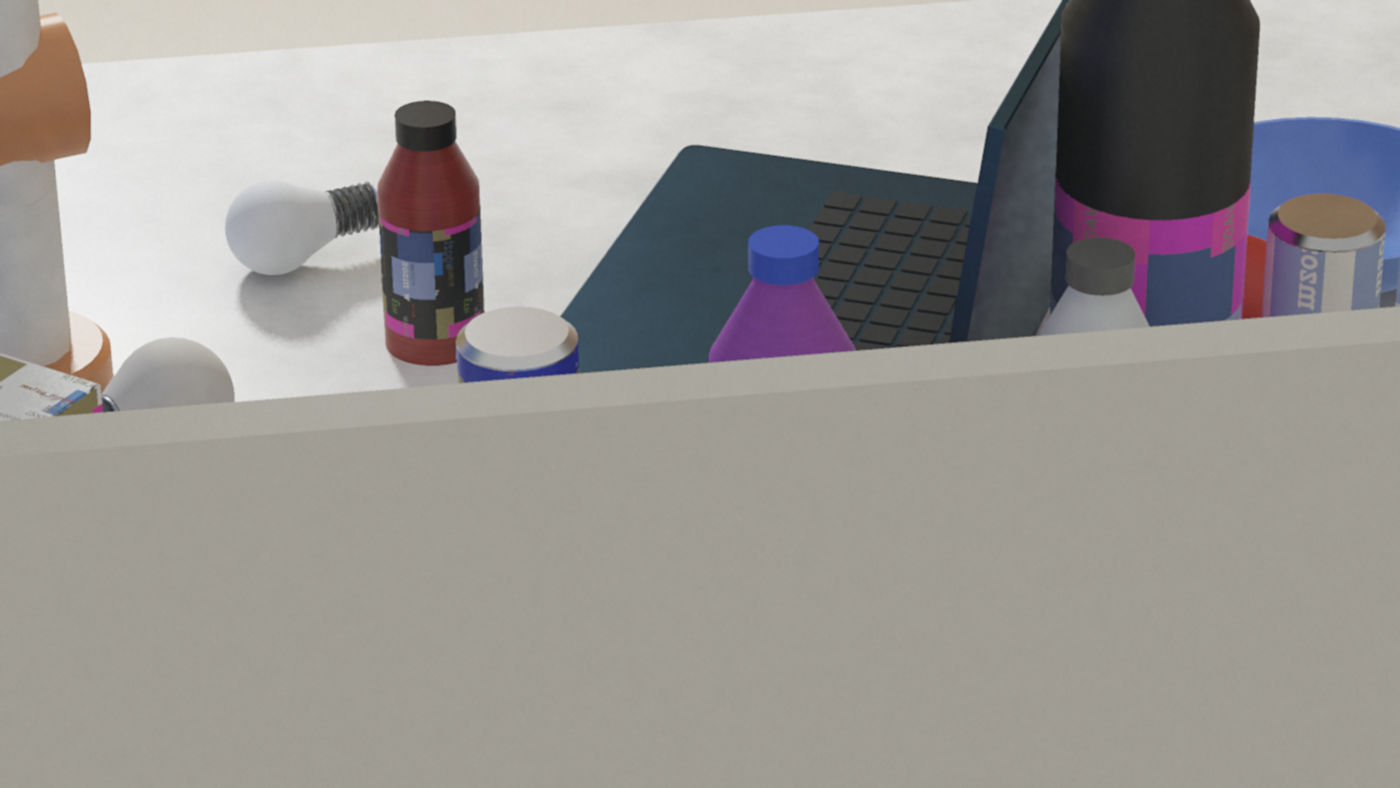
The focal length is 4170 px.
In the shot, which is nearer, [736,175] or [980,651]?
[980,651]

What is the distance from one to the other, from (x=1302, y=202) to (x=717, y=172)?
1.322ft

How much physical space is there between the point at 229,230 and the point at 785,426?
971 mm

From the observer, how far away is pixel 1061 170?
1.88 meters

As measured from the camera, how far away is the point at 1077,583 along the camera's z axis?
48.66 inches

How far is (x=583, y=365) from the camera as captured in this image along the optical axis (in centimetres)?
203.3

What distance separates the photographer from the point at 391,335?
6.767 ft

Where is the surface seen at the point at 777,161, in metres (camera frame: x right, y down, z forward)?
(0.041, -0.124, 2.224)

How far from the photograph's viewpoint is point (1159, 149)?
6.021 feet

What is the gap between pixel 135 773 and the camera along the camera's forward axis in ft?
4.00

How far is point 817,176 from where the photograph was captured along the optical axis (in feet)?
7.24

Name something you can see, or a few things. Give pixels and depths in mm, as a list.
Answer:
- bulb (294,222): 2116 mm

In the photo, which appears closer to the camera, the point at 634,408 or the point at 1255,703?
the point at 634,408

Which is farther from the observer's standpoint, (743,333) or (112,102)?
(112,102)

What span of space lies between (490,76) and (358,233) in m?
0.22

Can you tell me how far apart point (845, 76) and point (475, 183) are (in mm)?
373

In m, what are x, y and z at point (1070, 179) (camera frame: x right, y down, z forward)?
(0.166, -0.096, 1.869)

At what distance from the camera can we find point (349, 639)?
3.960 feet
